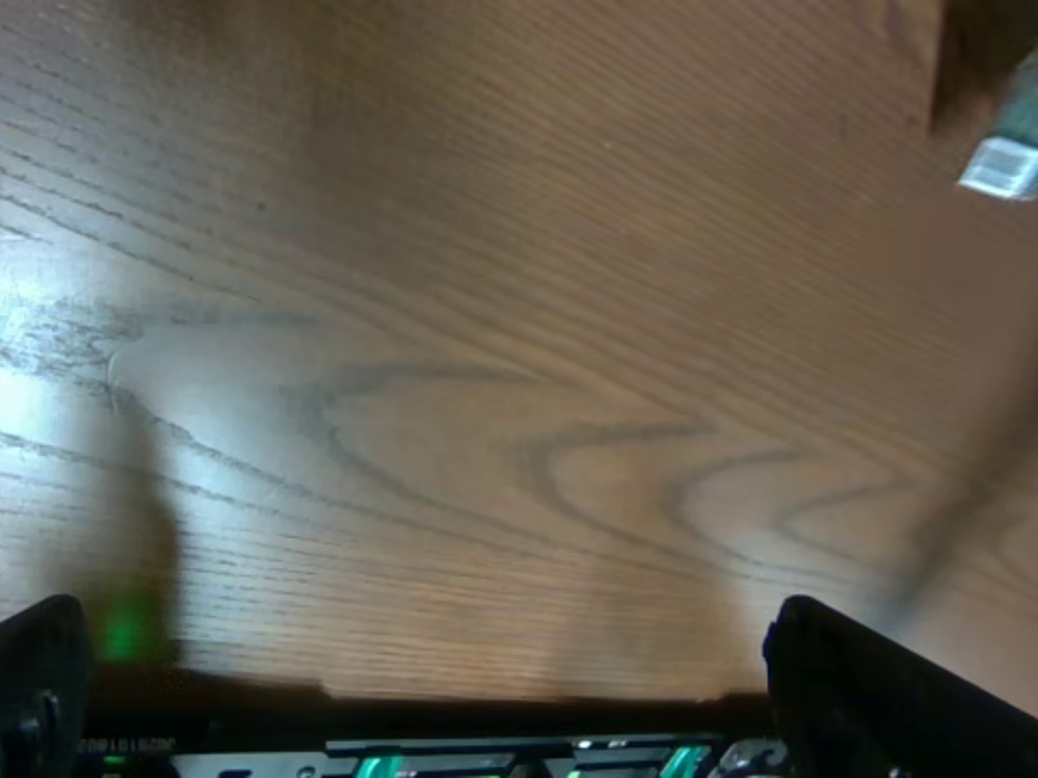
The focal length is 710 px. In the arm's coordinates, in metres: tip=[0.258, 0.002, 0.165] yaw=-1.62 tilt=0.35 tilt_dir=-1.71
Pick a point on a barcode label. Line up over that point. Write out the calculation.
Barcode label: at (1002, 171)
Spot straight below the gripper: (244, 262)
Gap right in the picture ~ 0.297 m
Gap up in the picture ~ 0.023 m
Picture right, in the arm's axes = (cos(yaw), sin(yaw)) = (cos(-1.62), sin(-1.62)) = (-0.049, -0.999)
Picture up, in the arm's axes = (-sin(yaw), cos(yaw)) = (0.999, -0.049)
Move = gap right * picture right + gap up * picture up = 0.297 * (-0.049, -0.999) + 0.023 * (0.999, -0.049) = (0.008, -0.298) m
Target = tip + move = (0.258, 0.002) + (0.008, -0.298) = (0.266, -0.296) m
Length of the move = sqrt(0.008**2 + (-0.298)**2) = 0.298 m
Already lined up (within 0.02 m)? 0.298 >= 0.02, so no
